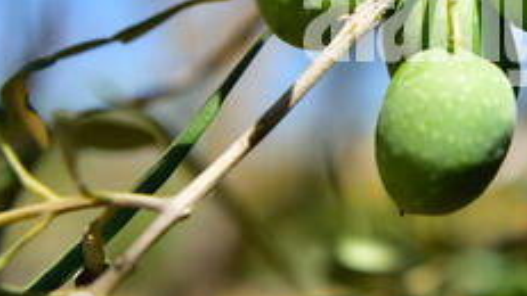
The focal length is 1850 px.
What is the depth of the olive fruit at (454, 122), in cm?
24.3
